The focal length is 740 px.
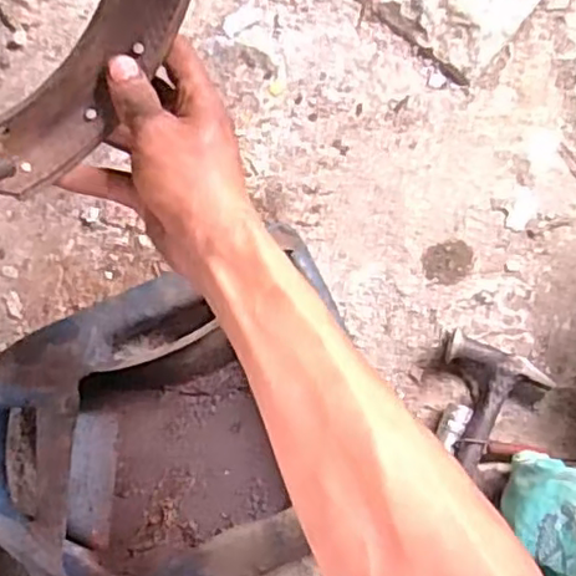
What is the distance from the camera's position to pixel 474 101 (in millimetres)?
660

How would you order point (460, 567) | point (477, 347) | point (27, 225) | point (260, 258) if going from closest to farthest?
1. point (460, 567)
2. point (260, 258)
3. point (477, 347)
4. point (27, 225)

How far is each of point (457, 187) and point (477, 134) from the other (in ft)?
0.156

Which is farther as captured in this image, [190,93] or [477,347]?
[477,347]

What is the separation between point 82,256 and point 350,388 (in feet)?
1.293

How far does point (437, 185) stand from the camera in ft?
2.137

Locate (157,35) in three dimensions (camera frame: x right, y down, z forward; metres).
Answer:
(-0.068, -0.130, 0.438)

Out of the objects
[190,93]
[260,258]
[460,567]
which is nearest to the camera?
[460,567]

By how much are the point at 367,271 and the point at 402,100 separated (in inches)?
5.89

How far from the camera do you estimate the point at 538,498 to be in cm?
48.8

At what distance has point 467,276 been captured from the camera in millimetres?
627

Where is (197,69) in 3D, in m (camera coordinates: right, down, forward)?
(-0.047, -0.114, 0.437)

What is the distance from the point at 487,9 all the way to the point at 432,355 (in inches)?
11.42

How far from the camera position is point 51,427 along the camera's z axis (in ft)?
1.825

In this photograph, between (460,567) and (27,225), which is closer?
(460,567)

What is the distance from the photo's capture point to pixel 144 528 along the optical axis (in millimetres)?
590

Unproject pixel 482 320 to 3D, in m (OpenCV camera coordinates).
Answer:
(0.163, 0.028, 0.612)

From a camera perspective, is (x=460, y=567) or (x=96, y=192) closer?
(x=460, y=567)

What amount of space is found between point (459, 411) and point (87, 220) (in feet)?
1.166

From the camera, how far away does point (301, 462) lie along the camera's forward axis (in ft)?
1.092

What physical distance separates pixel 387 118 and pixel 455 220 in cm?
10.6

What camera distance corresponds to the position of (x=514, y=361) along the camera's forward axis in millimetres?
571

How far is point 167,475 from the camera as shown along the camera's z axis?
1.981 feet
